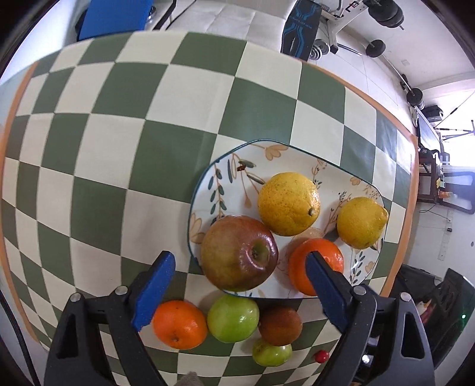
Q1. Someone facing the camera is told to glance toward the green-and-cream chequered cloth at column 119, row 148. With 12 o'clock straight ahead, should they glance nearer 3 o'clock or 9 o'clock?
a: 9 o'clock
b: 3 o'clock
A1. b

Q2. In a Cartesian frame with y pointing up over the image, would subtracting the y of the red apple from the y of the brown fruit at column 280, row 325 give a negative or positive number?
a: positive
b: negative
A2. b

